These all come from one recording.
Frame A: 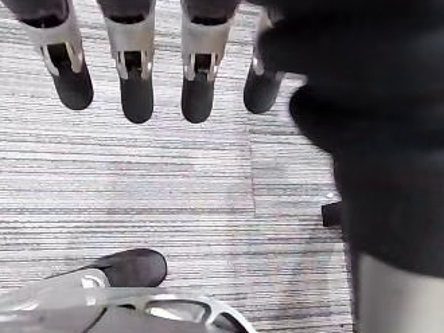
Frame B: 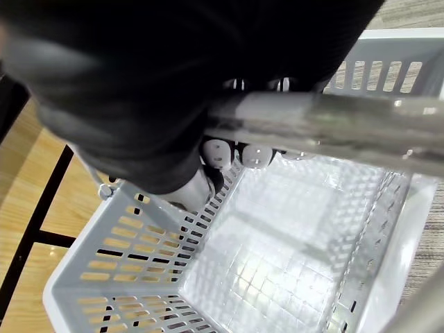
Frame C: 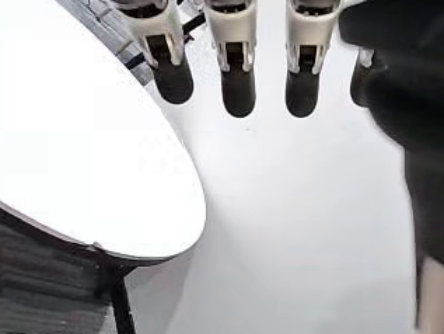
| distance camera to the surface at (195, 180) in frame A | 0.633 m. |
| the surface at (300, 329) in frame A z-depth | 0.631 m. |
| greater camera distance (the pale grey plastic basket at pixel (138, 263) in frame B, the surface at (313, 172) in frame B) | The surface at (313, 172) in frame B. |
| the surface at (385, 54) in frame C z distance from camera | 0.064 m. |
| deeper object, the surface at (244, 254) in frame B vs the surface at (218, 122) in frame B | The surface at (244, 254) in frame B. |
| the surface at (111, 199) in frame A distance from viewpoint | 0.578 m. |
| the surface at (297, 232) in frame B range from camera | 0.310 m. |
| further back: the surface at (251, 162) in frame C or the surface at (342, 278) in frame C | The surface at (251, 162) in frame C. |
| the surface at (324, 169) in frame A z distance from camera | 0.726 m. |
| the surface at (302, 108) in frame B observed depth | 0.062 m. |
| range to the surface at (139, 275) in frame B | 0.288 m. |
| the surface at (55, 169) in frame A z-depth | 0.562 m. |
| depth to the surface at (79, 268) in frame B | 0.230 m. |
